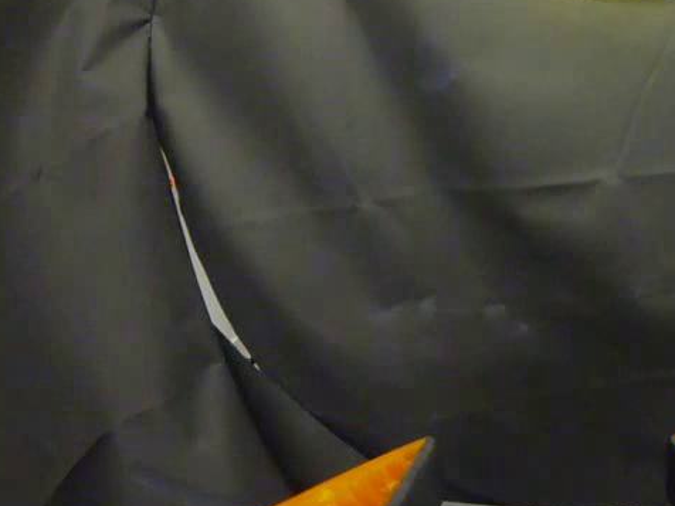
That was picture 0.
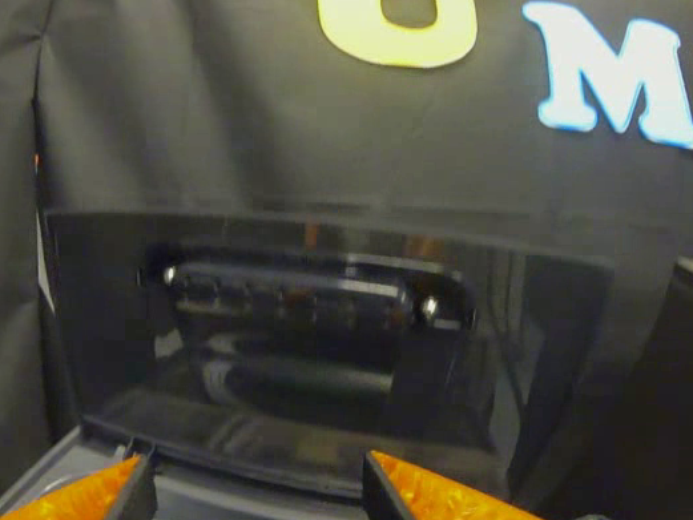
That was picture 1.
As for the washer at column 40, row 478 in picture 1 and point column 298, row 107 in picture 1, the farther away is point column 298, row 107 in picture 1.
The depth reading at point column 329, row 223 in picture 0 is 60cm.
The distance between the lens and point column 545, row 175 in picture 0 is 51cm.
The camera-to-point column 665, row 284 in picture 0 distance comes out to 50cm.
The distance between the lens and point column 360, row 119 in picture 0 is 55cm.
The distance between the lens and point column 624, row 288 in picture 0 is 53cm.
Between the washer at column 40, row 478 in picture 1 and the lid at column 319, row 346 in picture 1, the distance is 25cm.
